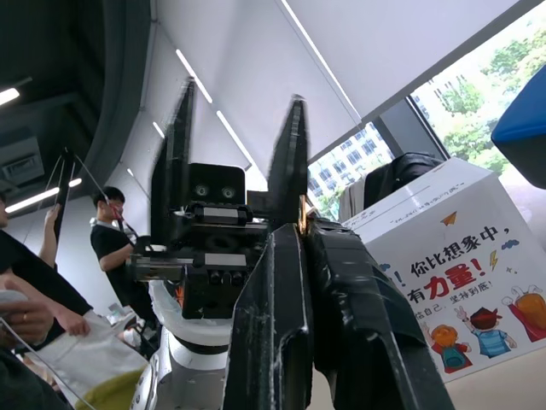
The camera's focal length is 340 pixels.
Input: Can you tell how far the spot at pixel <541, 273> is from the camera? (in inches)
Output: 9.2 in or so.
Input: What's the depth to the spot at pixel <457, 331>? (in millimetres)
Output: 258 mm, roughly.
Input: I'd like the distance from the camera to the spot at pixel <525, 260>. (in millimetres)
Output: About 235 mm from the camera.
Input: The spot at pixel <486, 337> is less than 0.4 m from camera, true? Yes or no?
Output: yes
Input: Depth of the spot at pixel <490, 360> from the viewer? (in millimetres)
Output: Depth: 253 mm.
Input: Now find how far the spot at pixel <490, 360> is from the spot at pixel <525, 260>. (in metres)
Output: 0.082 m or so.
